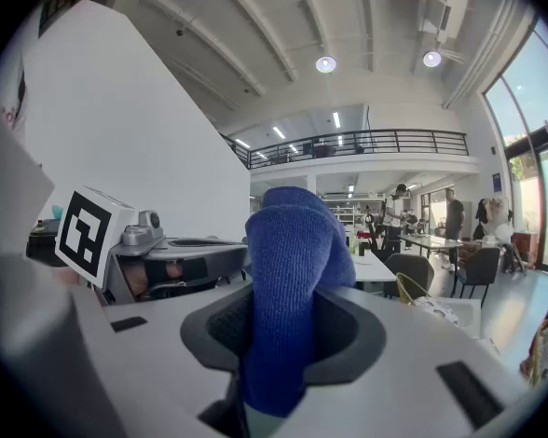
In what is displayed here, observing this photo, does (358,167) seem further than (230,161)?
Yes

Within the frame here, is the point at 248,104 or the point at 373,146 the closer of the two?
the point at 373,146

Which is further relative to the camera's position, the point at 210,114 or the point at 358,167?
the point at 210,114

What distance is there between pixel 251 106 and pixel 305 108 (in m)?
2.432

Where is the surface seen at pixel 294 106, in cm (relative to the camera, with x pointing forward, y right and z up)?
(419.4, 71.1, 408.0)

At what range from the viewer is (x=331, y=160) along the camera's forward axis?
11.553 ft

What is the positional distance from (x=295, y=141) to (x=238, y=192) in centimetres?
298.1

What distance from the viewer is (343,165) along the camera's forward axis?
3.439 m

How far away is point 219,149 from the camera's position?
82.22 inches

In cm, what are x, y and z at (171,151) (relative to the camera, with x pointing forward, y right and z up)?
(134.7, -121.6, 76.8)

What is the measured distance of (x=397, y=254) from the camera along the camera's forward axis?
84.1 cm

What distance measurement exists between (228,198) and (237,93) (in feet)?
17.466

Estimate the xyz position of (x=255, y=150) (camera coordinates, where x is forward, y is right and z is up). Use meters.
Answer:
(4.996, -0.718, 2.605)

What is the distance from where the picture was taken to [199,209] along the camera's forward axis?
1.825 metres

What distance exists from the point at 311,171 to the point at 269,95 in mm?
3831

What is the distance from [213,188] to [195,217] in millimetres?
543

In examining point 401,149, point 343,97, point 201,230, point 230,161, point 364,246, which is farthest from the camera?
point 343,97

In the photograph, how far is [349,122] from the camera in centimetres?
505.6

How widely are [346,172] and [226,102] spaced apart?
5644 mm

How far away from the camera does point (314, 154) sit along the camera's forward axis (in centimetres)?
418.0

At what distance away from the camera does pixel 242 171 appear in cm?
269.5

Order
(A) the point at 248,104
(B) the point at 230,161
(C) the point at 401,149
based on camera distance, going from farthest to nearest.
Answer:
(A) the point at 248,104, (C) the point at 401,149, (B) the point at 230,161

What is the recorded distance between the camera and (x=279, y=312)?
104 millimetres
